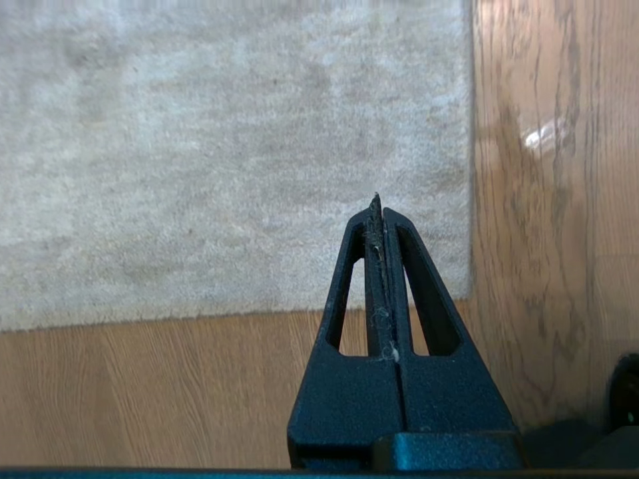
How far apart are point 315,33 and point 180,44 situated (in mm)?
154

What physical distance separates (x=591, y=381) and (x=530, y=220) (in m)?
0.232

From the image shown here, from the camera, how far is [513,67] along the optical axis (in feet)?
1.554

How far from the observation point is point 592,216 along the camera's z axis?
495 millimetres

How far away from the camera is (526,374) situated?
54.3 cm

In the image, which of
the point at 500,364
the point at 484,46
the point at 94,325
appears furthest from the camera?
the point at 94,325

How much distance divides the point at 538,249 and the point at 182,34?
1.589 feet

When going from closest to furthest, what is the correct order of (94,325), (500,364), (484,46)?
(484,46) < (500,364) < (94,325)

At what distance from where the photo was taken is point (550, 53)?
18.34 inches

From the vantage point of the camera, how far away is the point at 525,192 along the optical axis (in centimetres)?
49.9

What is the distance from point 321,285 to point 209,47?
0.303 meters

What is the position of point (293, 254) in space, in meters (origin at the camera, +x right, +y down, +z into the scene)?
(-0.030, 0.019, 0.529)

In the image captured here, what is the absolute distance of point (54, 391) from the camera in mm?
624

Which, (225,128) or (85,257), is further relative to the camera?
(85,257)

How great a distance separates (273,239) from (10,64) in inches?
14.46

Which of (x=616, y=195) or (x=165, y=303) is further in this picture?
(x=165, y=303)

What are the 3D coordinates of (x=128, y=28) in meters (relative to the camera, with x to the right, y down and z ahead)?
(-0.214, -0.238, 0.500)

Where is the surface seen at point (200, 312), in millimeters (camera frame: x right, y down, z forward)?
(-152, 94, 560)

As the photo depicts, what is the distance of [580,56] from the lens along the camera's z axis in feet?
1.519

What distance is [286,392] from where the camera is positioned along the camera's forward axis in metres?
0.580

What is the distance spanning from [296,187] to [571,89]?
331 mm

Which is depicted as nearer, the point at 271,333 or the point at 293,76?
the point at 293,76

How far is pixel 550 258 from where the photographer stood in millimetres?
511
